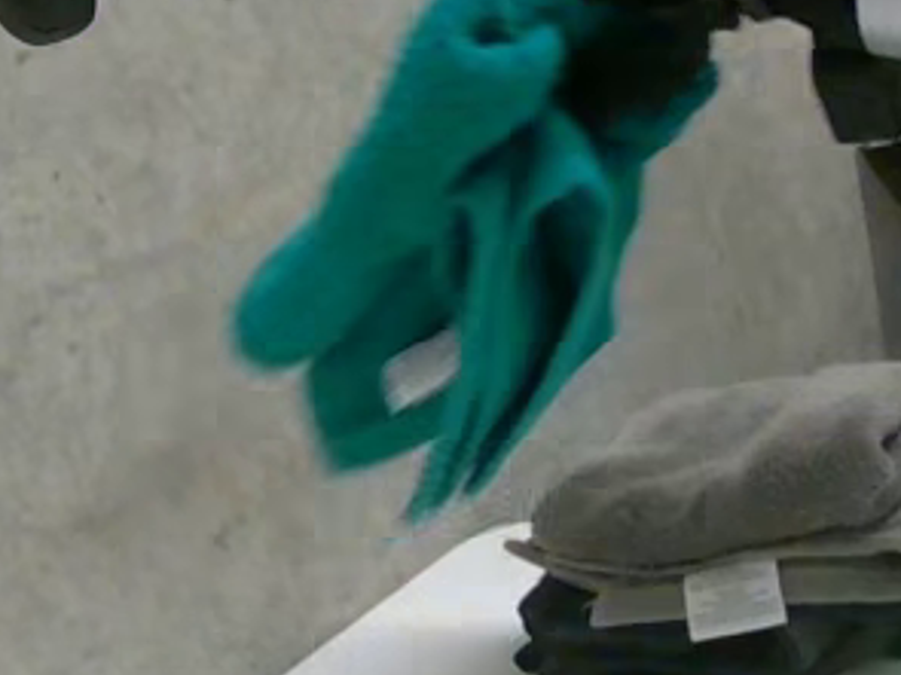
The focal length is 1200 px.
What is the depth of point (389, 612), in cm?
87.7
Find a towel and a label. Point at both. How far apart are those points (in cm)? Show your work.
Towel: at (847, 462), depth ≈ 53.7 cm
Label: at (737, 597), depth ≈ 56.0 cm
Gap across the image ≈ 8.0 cm
Depth gap = 56.0 − 53.7 = 2.3 cm
Distance = √(gap across the image² + depth gap²) = √(8.0² + 2.3²) = 8.3 cm
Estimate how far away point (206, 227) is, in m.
0.842
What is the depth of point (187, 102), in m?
0.846
